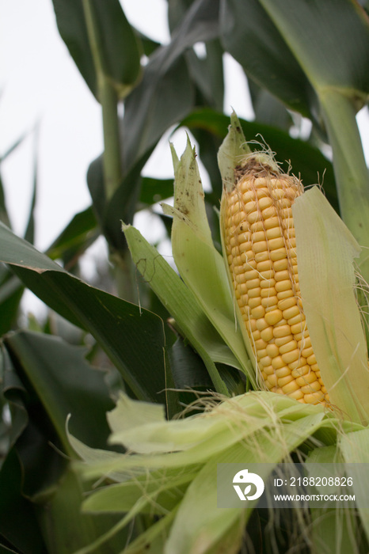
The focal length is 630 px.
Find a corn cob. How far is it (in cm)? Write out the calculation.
Position in the image: (269, 276)
Edges: (248, 155), (293, 397)
Apparent size = √((293 − 248)² + (397 − 155)²) = 246 px
Actual size ≈ 15.5 cm
Depth = focal length × actual size / apparent size = 630 × 15.5 / 246 = 39.7 cm
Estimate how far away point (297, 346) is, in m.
0.386
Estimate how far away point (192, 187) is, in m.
0.399
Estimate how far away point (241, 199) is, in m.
0.407
